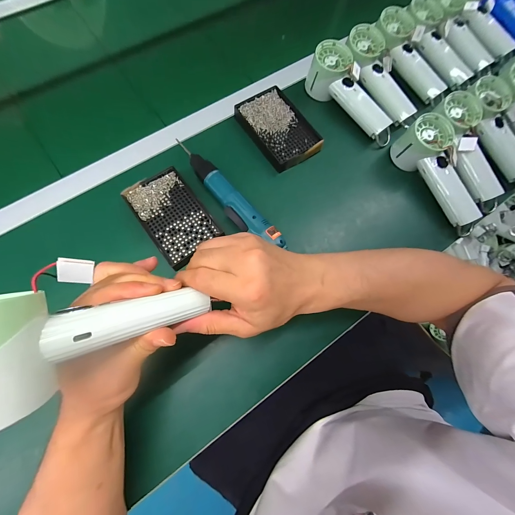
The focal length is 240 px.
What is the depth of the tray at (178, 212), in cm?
35.0
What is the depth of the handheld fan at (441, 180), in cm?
37.8
